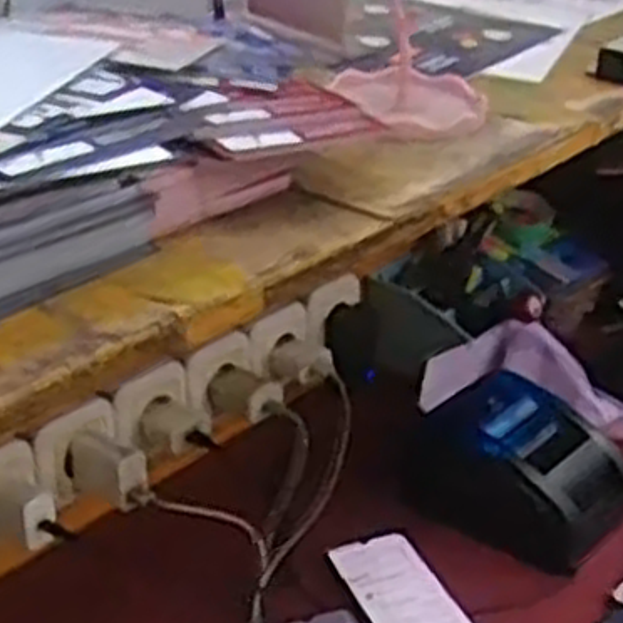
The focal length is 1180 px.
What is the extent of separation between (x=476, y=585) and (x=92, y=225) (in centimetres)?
56.8

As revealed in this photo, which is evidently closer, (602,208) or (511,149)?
(511,149)

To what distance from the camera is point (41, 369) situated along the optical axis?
0.452m

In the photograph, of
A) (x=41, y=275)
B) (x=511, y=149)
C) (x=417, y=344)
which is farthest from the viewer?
(x=417, y=344)

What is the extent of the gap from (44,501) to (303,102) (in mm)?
420

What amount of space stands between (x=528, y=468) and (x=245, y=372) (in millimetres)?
273

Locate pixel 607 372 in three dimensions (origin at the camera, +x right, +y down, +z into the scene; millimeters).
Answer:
(357, 73, 1409)

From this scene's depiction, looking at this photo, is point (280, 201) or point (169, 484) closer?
point (280, 201)

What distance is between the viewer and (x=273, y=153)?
1.921 ft

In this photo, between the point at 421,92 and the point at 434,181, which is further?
the point at 421,92

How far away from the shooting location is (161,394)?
104.0cm

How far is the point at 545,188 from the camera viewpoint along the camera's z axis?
1.405 metres

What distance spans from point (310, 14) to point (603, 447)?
46.8 cm

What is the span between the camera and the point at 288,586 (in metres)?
0.977

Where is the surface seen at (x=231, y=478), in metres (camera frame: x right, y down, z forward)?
(-0.066, 0.139, 0.986)

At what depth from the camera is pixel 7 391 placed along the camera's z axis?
1.437ft

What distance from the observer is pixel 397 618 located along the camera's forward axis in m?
0.932

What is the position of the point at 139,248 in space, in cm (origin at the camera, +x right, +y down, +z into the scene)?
(-7.9, -2.8, 55.7)

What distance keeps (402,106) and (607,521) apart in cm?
44.8

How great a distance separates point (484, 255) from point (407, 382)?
22.6cm

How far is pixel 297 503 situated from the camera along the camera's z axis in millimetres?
1005

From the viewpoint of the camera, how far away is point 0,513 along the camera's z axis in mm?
905

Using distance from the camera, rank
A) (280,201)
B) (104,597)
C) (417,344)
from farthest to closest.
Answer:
(417,344) → (104,597) → (280,201)
